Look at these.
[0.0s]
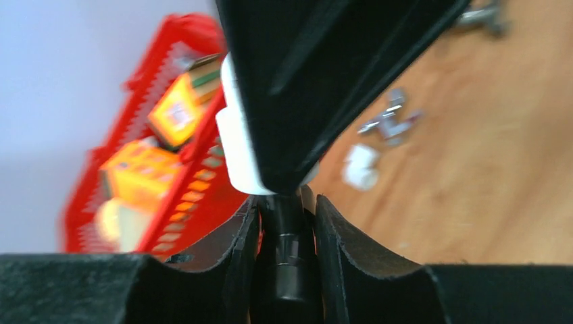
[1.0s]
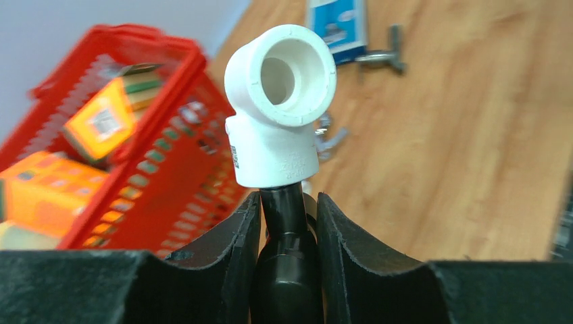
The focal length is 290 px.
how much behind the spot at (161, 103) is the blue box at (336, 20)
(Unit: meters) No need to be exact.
0.25 m
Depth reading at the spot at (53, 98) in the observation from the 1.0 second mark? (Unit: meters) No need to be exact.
0.47 m
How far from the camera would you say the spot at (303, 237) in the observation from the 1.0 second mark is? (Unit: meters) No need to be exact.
0.12 m
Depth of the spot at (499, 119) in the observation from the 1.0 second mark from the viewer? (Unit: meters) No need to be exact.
0.38 m
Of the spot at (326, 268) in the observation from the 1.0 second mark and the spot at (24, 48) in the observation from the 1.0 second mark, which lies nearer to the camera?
the spot at (326, 268) in the observation from the 1.0 second mark
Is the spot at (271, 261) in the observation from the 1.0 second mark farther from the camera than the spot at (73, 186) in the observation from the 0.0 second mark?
no
